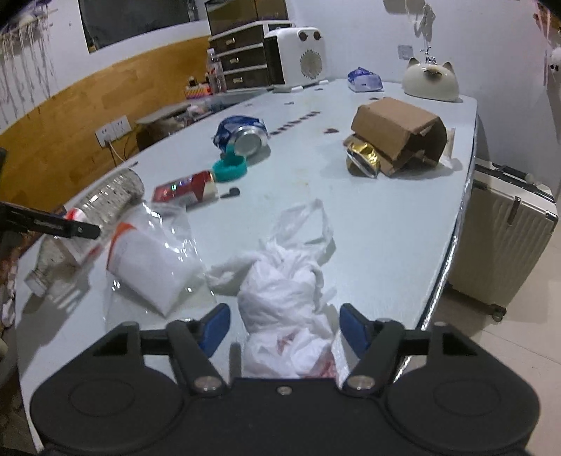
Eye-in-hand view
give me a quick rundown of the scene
A long pale table runs away from the camera with litter scattered on it, including crumpled plastic, cans and a brown cardboard box. A white cat-eared object sits at the far end and a hard-sided case stands on the floor to the right. Part of another gripper reaches in from the left, and black gripper parts fill the bottom edge.
Does point (237, 175) or the cardboard box located at (396, 130) sit farther from the camera?
Point (237, 175).
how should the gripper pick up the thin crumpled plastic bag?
Pinch a bunched fold, lift slowly
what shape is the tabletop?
It's a long flat surface with a rounded corner at the far end.
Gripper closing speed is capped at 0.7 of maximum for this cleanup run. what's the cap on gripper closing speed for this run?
It's capped at 0.7 of maximum.
